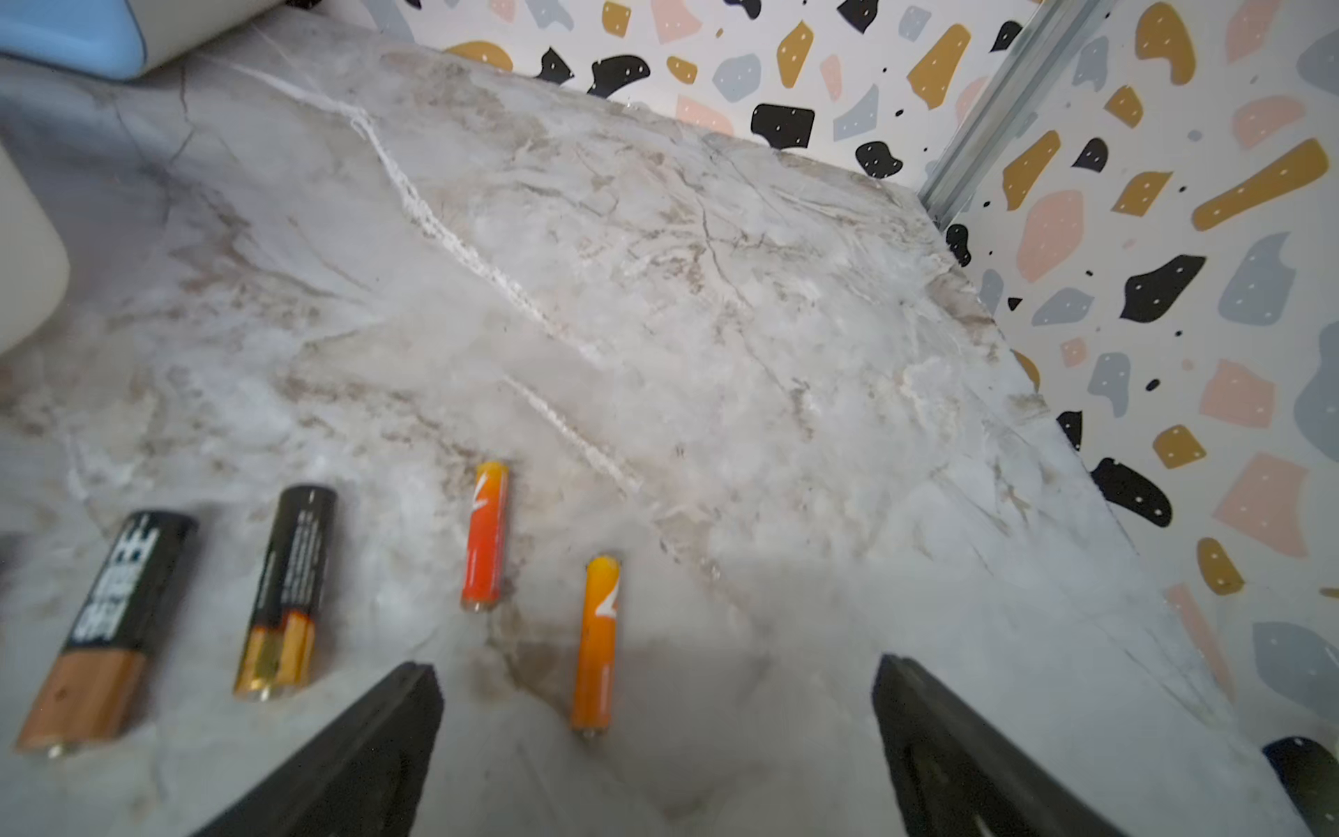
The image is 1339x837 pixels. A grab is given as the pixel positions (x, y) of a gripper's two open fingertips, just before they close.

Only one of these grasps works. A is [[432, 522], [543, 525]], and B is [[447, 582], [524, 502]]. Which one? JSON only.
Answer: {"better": "A", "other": "slips"}

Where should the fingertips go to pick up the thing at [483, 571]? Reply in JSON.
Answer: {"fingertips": [[432, 539], [540, 538]]}

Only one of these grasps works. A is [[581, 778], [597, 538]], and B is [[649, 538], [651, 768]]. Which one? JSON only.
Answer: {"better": "A", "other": "misses"}

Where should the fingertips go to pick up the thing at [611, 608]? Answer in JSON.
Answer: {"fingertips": [[541, 638], [649, 647]]}

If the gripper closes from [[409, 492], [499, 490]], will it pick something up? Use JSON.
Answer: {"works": false, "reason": "misses"}

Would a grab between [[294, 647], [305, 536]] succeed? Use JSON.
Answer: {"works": false, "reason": "too_narrow"}

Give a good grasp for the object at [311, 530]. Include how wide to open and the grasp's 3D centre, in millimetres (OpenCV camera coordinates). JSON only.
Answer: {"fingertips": [[218, 598], [376, 580]], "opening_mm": 36, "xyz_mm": [-97, 44, 127]}

